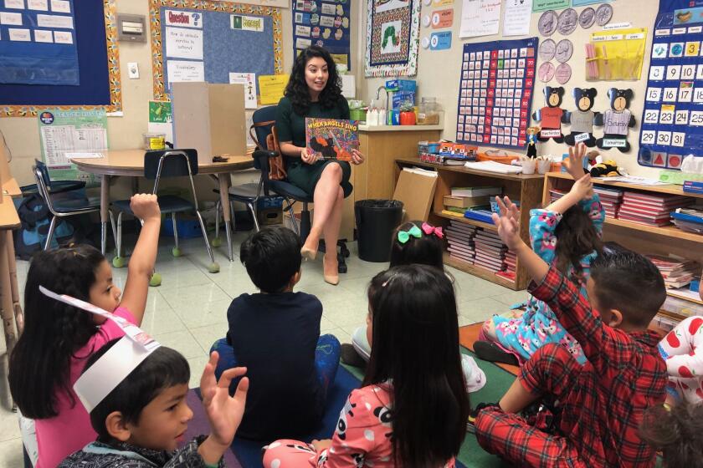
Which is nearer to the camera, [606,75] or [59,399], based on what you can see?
[59,399]

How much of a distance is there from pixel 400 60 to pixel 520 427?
3.85m

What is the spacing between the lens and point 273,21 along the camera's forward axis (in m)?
4.95

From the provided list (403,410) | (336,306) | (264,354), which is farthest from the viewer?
(336,306)

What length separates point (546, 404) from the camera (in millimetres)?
1758

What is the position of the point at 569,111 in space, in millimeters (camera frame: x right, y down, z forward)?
(1376, -774, 3479)

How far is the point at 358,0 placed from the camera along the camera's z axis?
5.30 m

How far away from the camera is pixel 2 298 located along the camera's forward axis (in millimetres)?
2139

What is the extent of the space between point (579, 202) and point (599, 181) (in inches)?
37.8

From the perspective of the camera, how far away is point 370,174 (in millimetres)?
4219

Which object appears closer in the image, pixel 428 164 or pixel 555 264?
pixel 555 264

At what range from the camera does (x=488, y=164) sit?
3.76 meters

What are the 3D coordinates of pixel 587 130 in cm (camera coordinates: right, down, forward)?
(145, -64, 340)

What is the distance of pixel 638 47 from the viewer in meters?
3.07

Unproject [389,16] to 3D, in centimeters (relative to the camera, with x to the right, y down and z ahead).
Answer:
(34, -194, 489)

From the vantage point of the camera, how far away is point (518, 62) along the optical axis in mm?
3785

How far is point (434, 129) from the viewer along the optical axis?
14.6ft

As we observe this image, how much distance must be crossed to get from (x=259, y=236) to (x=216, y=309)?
135 centimetres

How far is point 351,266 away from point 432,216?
28.6 inches

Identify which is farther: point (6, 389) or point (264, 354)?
point (6, 389)

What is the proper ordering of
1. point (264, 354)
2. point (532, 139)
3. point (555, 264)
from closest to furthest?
point (264, 354)
point (555, 264)
point (532, 139)

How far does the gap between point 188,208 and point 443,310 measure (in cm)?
288

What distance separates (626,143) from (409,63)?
6.90 feet
